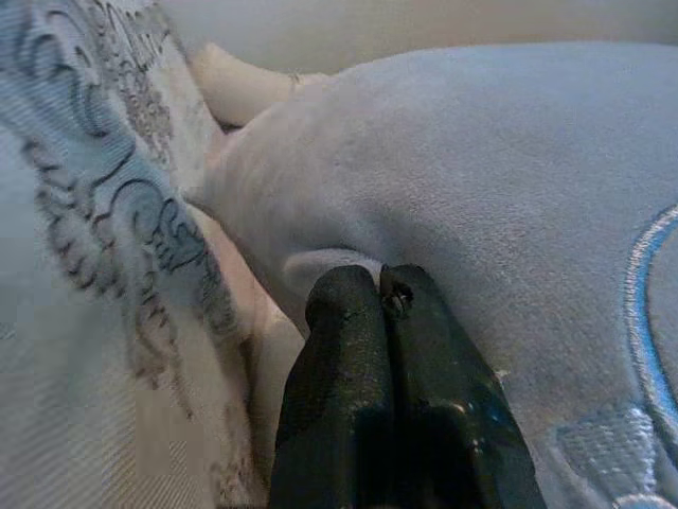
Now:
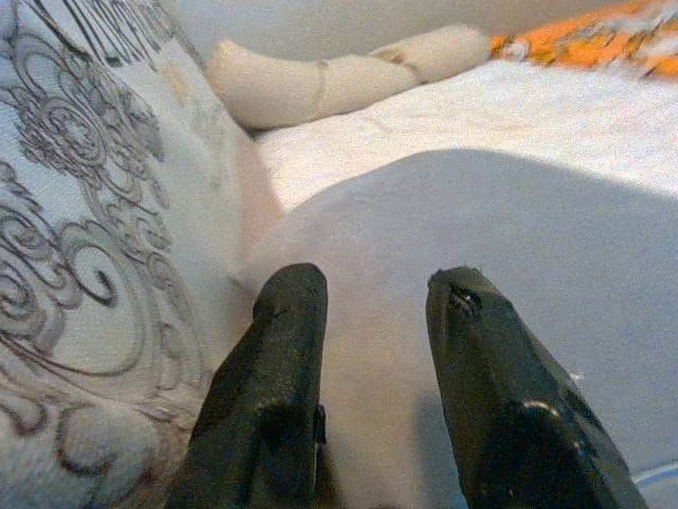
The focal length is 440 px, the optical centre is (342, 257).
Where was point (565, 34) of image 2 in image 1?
hidden
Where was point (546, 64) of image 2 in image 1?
hidden
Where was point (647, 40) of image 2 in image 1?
hidden
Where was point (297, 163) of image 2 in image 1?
hidden
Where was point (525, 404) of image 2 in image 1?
on the gripper
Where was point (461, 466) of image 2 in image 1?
on the gripper
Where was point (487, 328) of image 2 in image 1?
on the gripper
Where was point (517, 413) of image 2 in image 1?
on the gripper
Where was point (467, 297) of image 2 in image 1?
on the gripper
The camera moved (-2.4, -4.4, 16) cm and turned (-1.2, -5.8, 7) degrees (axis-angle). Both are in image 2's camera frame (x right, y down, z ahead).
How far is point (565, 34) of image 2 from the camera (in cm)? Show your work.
In image 1: hidden, so can't triangulate
Depth by eye ≈ 118.5 cm
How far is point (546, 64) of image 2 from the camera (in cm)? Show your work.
In image 1: hidden, so can't triangulate
Depth by eye ≈ 103.4 cm
